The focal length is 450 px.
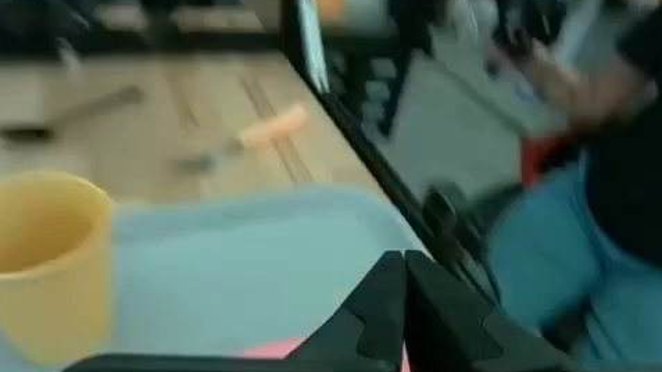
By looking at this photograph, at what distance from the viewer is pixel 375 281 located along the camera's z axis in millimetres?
85

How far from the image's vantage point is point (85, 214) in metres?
0.283

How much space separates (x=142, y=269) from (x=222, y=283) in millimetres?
66

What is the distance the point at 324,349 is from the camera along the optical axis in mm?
60

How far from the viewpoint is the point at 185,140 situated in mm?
524

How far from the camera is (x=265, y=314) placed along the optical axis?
14.01 inches

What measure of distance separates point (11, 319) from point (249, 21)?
2.048 feet

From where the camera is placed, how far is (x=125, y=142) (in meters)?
0.504

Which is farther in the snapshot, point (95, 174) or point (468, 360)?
point (95, 174)

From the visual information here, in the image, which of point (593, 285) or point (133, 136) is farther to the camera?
point (593, 285)

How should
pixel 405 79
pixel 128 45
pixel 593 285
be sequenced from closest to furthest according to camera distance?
pixel 593 285 → pixel 128 45 → pixel 405 79

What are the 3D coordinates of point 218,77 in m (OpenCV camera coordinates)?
(-0.161, -0.157, 0.658)

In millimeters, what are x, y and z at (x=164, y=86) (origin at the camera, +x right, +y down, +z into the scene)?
(-220, -132, 612)

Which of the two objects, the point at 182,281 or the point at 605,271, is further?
the point at 605,271

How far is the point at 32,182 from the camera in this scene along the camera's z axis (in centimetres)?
27.9

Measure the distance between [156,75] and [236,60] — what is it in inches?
5.07

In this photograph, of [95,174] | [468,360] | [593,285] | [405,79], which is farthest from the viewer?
[405,79]

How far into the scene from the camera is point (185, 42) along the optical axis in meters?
0.693

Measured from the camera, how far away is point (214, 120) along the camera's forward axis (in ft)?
1.861

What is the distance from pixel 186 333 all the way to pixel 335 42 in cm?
57.8

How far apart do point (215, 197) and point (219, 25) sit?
0.398m

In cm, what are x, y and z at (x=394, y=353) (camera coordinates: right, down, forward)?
(0.9, 2.3, 6.0)

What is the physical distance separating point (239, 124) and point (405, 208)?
0.236 metres
